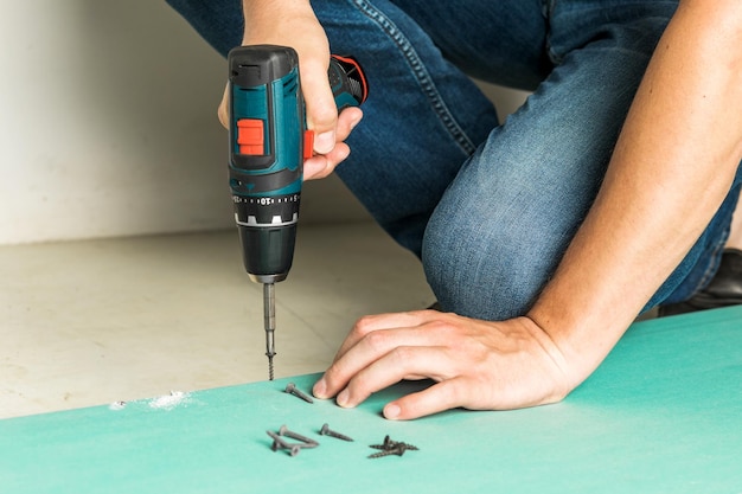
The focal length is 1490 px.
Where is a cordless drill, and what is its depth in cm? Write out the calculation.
Location: (273, 156)
Endpoints: (270, 377), (285, 47)
Apparent size = sqrt((285 - 270)^2 + (377 - 47)^2) = 330 px
Physical size ≈ 25.5 cm
Distance from the camera = focal length * physical size / apparent size = 1490 * 25.5 / 330 = 115.1 cm
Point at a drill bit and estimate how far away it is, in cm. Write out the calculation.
Location: (269, 324)
Endpoints: (269, 283), (270, 379)
Apparent size = sqrt((270 - 269)^2 + (379 - 283)^2) = 96 px
Physical size ≈ 7.8 cm
Distance from the camera = focal length * physical size / apparent size = 1490 * 7.8 / 96 = 121.1 cm
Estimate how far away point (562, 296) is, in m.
1.188
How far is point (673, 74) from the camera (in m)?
1.161
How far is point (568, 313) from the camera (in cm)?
117.6
